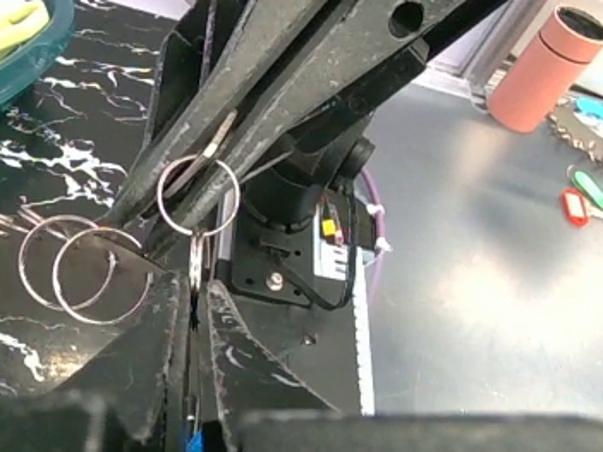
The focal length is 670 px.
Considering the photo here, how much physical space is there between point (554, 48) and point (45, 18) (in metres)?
0.52

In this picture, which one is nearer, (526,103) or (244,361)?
(244,361)

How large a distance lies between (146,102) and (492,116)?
42.1cm

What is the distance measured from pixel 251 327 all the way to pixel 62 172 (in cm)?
20.5

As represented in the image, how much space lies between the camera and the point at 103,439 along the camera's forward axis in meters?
0.04

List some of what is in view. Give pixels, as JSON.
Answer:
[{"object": "thin round metal keyring", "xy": [201, 193]}]

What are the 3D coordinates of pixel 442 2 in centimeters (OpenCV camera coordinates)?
(3.2, -5.2, 16.1)

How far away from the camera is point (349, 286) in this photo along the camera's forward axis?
22.50 inches

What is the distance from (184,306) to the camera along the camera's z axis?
123 millimetres

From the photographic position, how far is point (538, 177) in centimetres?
78.0

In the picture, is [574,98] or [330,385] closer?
[330,385]

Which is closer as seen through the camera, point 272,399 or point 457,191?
point 272,399

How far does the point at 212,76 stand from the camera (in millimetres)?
152

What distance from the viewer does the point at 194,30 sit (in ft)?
0.64

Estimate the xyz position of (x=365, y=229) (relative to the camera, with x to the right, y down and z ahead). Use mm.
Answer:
(56, 3, 625)

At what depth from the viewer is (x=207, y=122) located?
14.9cm

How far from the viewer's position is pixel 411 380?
0.54 metres

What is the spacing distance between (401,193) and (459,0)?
1.714 feet
